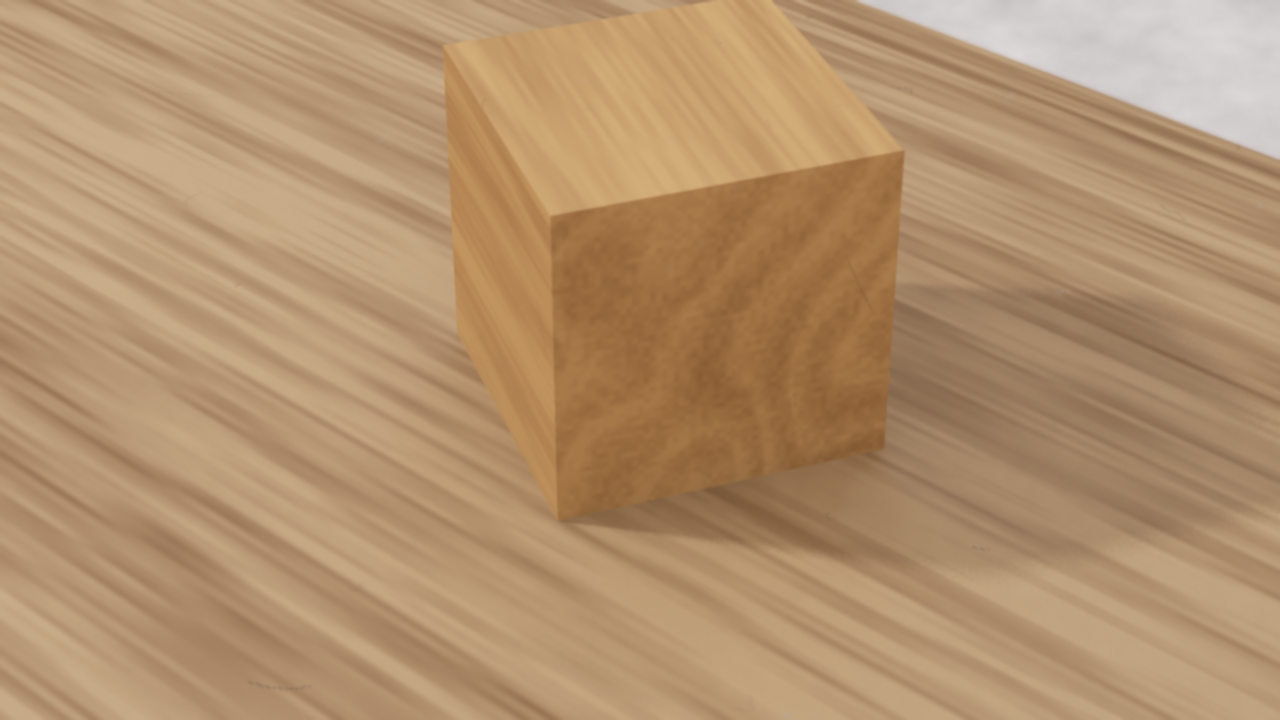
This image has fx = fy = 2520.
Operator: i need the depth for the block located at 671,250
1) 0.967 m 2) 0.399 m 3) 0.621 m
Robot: 2
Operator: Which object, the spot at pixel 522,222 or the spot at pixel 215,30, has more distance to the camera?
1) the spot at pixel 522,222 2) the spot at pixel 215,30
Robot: 2
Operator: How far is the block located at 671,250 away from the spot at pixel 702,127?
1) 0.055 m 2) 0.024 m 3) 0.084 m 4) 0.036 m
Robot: 2
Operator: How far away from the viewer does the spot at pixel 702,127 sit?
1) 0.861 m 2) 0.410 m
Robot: 2
